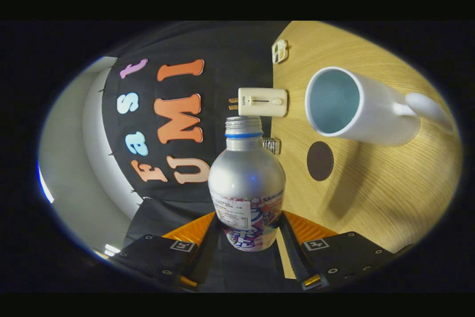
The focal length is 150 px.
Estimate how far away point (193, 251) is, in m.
0.068
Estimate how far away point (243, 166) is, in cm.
9.8
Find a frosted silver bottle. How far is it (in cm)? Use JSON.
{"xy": [246, 176], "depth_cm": 9.6}
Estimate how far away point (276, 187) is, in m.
0.103
